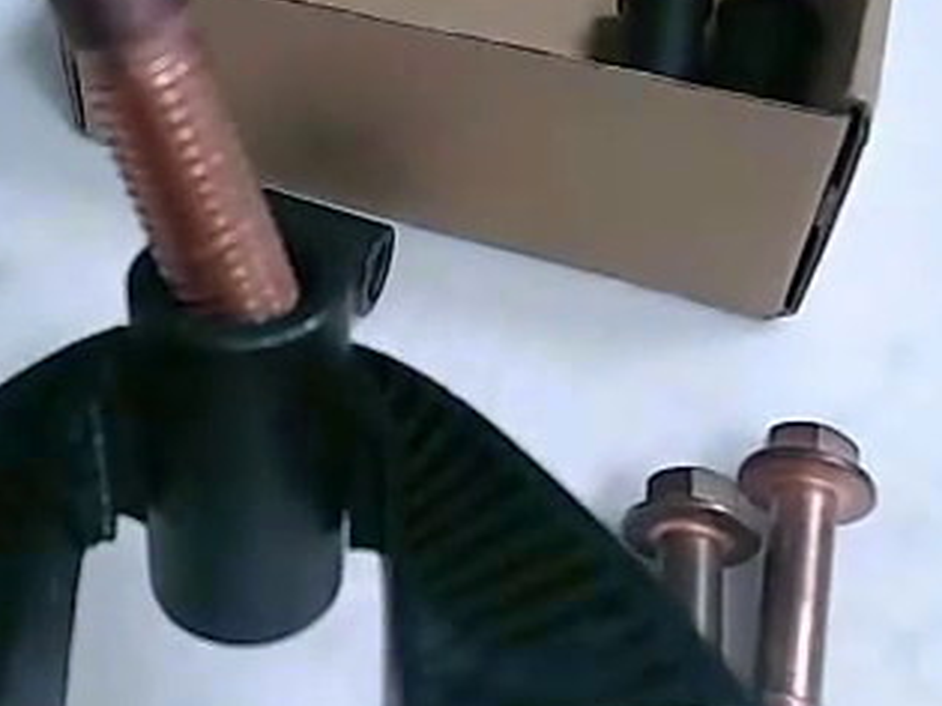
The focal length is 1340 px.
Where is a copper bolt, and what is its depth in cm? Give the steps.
Position in the image: (808, 477)
Edge pixels: (801, 421), (823, 672)
Size in the image = √((823 − 801)² + (672 − 421)²) = 252 px
Physical size ≈ 3.9 cm
Distance from the camera = focal length × physical size ÷ size in the image = 1340 × 3.9 ÷ 252 = 20.7 cm
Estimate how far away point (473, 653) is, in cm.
8.8
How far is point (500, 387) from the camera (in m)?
0.25
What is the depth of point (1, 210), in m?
0.28
